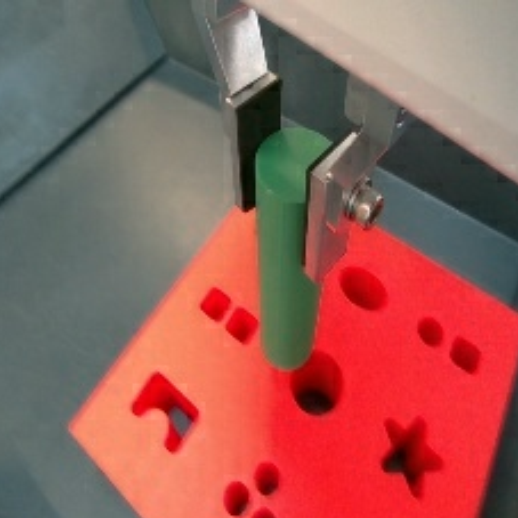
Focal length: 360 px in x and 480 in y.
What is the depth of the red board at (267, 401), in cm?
23.2
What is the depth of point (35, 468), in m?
0.272
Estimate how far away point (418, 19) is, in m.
0.064
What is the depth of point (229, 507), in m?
0.220
